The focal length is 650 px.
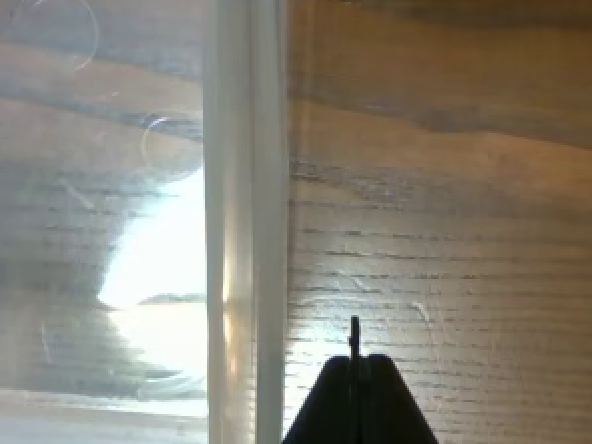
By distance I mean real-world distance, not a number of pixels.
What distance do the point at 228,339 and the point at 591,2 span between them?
0.13 meters

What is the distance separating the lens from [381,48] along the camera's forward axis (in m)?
0.15

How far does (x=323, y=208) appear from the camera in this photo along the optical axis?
0.552ft

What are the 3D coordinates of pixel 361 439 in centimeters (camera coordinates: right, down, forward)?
(0.8, 2.4, 7.3)

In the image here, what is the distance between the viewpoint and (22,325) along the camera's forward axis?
0.19 metres

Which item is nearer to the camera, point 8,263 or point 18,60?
point 18,60

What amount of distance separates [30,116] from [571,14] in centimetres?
13.6

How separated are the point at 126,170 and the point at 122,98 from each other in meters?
0.02

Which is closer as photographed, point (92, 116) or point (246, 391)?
point (92, 116)

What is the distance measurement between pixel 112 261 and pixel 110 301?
0.01m

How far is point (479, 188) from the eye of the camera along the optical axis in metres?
0.16

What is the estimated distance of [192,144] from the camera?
0.547 ft

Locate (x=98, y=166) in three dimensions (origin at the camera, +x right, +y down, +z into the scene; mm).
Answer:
(-51, -15, 172)

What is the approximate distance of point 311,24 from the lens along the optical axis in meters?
0.15

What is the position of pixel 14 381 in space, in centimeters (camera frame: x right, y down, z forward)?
(-8.1, 4.6, 20.0)

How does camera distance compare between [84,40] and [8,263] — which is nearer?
[84,40]

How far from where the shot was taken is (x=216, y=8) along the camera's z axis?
15.4 centimetres

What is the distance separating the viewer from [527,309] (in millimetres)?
171

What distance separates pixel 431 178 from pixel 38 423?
13.7 cm

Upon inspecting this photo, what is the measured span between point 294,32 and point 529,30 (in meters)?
0.06

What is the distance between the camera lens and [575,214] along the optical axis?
160mm
